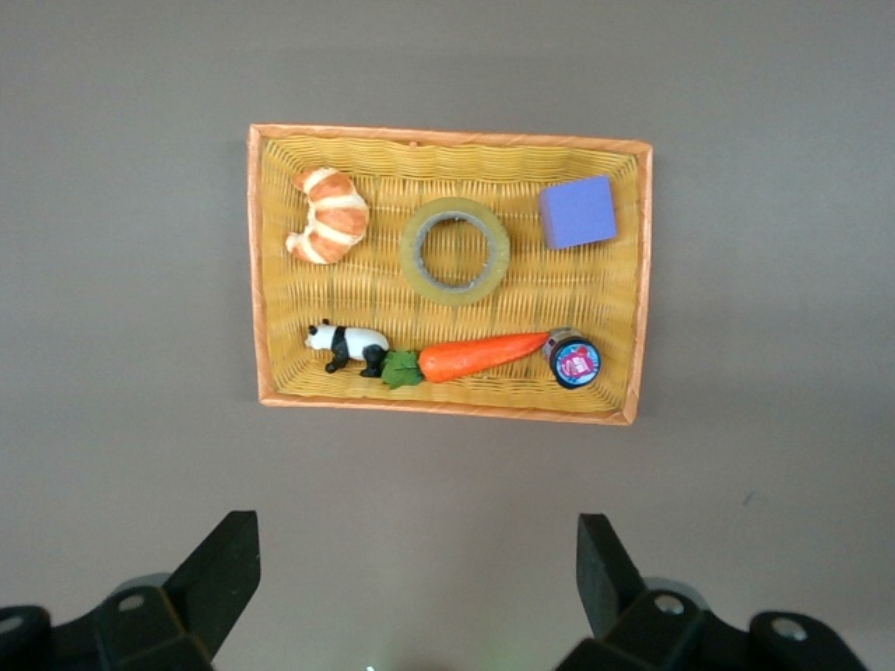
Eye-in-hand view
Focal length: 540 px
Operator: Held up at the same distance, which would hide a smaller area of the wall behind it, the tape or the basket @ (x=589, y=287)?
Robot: The tape
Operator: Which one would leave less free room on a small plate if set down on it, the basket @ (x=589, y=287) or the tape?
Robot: The basket
